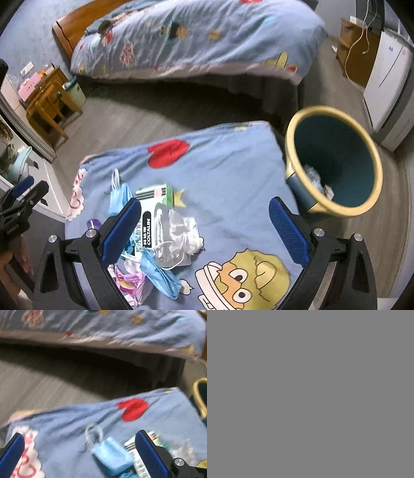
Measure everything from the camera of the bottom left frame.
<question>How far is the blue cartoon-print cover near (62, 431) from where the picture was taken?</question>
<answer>Roughly 27.9cm.</answer>
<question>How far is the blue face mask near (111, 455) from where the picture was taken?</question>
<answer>Roughly 24.8cm.</answer>
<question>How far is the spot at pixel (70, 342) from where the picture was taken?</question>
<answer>Roughly 63.0cm.</answer>
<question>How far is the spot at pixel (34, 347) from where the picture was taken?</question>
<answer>Roughly 92.6cm.</answer>
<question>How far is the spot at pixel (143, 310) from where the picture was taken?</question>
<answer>Roughly 48.9cm.</answer>
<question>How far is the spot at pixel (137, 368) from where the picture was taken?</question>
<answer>Roughly 90.6cm.</answer>
